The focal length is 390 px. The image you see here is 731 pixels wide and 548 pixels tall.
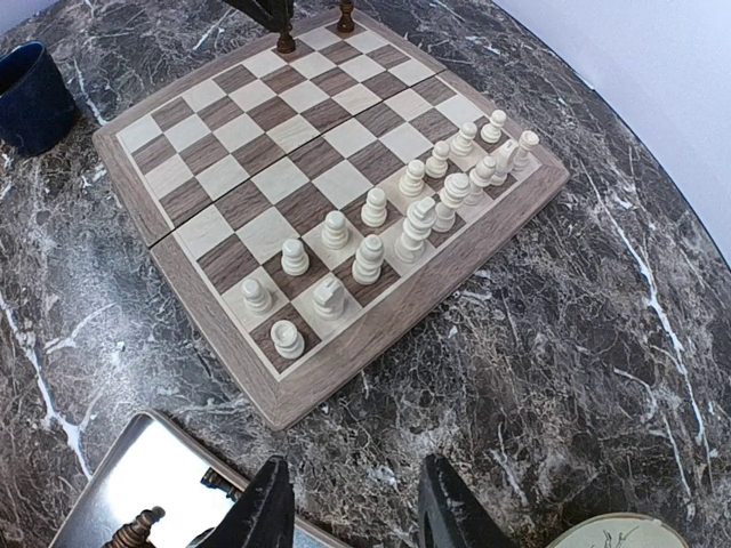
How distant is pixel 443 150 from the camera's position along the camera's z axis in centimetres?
24.4

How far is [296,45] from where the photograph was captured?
12.46 inches

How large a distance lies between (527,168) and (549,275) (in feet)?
0.28

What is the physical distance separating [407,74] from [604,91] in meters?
0.28

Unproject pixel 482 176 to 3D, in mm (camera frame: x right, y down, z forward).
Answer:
(80, -62, 231)

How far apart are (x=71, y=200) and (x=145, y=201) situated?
10.1 centimetres

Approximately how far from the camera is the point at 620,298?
0.27 meters

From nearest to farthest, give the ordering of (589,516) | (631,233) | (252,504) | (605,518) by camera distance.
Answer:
(252,504) → (605,518) → (589,516) → (631,233)

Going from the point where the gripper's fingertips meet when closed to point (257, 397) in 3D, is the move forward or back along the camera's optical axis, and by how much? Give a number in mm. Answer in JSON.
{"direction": "forward", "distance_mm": 111}

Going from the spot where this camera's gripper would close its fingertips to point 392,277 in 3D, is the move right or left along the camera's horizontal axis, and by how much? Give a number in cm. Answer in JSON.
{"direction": "right", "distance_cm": 2.2}

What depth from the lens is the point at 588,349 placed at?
0.25 meters

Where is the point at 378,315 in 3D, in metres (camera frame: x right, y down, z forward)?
(0.014, 0.024, 0.227)

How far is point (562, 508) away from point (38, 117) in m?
0.53

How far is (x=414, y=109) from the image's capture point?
0.949 feet

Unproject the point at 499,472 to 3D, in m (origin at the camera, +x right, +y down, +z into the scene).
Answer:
(0.093, 0.126, 0.218)

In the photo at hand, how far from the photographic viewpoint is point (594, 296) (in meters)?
0.27

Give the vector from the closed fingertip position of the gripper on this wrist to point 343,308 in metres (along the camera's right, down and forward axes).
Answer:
(-0.007, -0.033, 0.127)

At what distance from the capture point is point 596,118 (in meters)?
0.34

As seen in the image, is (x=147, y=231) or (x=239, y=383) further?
(x=147, y=231)

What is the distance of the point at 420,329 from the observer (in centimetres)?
25.1

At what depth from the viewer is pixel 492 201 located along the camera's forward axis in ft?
0.86

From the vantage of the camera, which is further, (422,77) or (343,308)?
(422,77)

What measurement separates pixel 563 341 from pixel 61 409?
0.36 meters

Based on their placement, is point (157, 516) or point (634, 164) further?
point (634, 164)

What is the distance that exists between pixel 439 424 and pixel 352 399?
57mm

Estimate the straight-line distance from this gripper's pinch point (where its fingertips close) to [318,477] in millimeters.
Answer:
139

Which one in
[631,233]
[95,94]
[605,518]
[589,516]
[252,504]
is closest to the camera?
[252,504]
